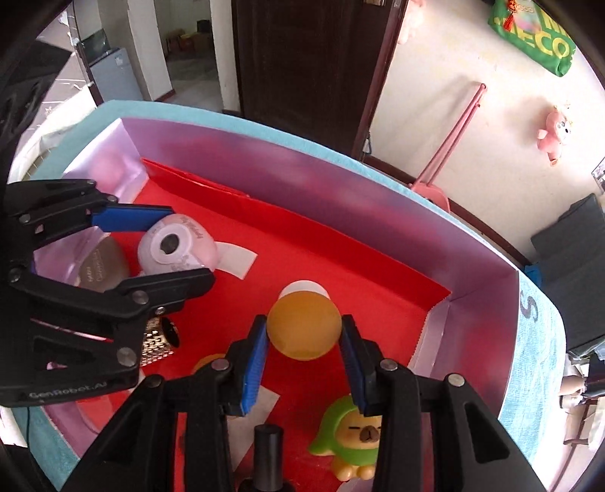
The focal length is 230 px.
Compared with the black cylinder seen at (269,450), is the spot at (206,186) closer to the camera?
No
What's the range from the camera to the orange ball seen at (304,333)? Report lengths in metres.
The orange ball seen at (304,333) sits 0.109 m from the camera.
What's the z-distance of the spot at (186,154) from the camera? Report lengths in metres.
Looking through the camera, the spot at (186,154) is about 0.133 m away.
What's the z-distance of the spot at (361,229) from the camera? Report lengths in metres.
The camera is separated from the spot at (361,229) by 0.121 m.
